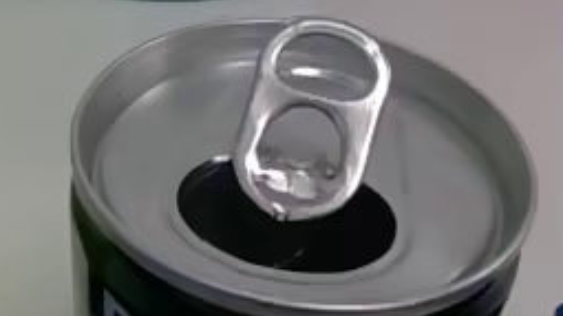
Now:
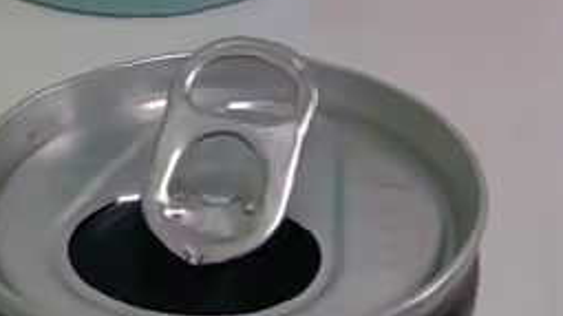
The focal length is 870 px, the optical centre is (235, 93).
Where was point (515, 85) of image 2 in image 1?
[512, 77]
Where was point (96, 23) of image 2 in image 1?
[121, 5]
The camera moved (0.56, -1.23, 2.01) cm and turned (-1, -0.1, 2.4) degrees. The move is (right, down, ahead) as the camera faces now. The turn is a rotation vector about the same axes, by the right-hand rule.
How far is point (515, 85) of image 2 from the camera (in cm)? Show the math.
Same point in image 1: (512, 77)
Lens distortion: small
Corrected for the turn = (512, 77) rotated by (1, 0.1, -2.4) degrees = (513, 50)
Shift in y = 50 - 85 = -35 px
Pixels from centre = 50 - 93 = -43 px
Depth = (focal length * move down - pixels from centre * move ahead) / shift = (870 * (-1.23) - (-43) * 2.01) / (-35) = (-1070.1 - (-86.43)) / (-35) = -983.67 / (-35) = 28.1 cm
